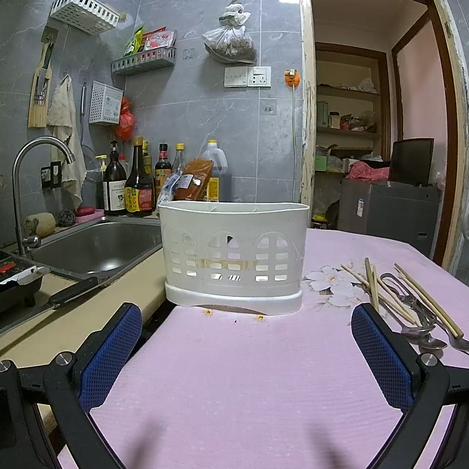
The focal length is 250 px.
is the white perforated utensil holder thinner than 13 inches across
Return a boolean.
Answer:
true
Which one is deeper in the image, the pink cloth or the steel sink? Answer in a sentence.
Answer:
Between the steel sink and the pink cloth, the more distant from the lens is the steel sink.
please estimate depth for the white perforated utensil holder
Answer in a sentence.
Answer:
The camera sees the white perforated utensil holder at a depth of 11.0 inches.
